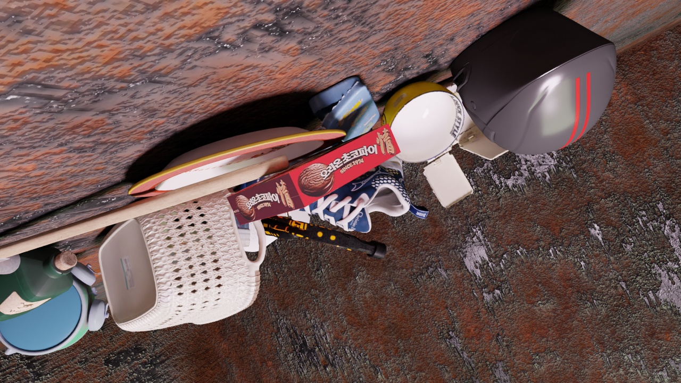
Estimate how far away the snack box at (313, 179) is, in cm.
55.3
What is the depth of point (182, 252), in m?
0.60
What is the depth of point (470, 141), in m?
0.73
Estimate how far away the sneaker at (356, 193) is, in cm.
69.1
